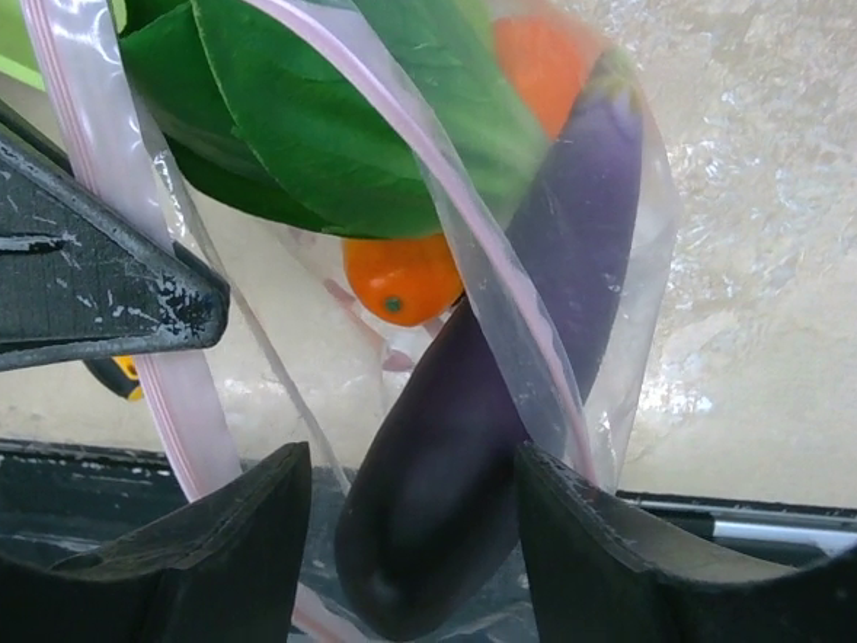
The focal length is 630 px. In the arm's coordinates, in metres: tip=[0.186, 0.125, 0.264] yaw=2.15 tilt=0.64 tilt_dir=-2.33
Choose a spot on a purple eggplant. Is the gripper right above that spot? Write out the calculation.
Purple eggplant: pixel (428, 537)
Going straight down, the gripper lands at: (409, 457)
Error right in the image ≈ 0.006 m
Error up in the image ≈ -0.015 m
Image right, in the arm's axes = (cos(yaw), sin(yaw)) = (cos(2.15), sin(2.15)) = (-0.547, 0.837)
Image up, in the arm's axes = (-sin(yaw), cos(yaw)) = (-0.837, -0.547)
Move = error right · image right + error up · image up = 0.006 · (-0.547, 0.837) + (-0.015) · (-0.837, -0.547) = (0.009, 0.013) m
New position = tip + move = (0.186, 0.125) + (0.009, 0.013) = (0.195, 0.138) m
Length of the move = √(0.009² + 0.013²) = 0.016 m
Lined up (within 0.02 m)? 0.016 < 0.02, so yes
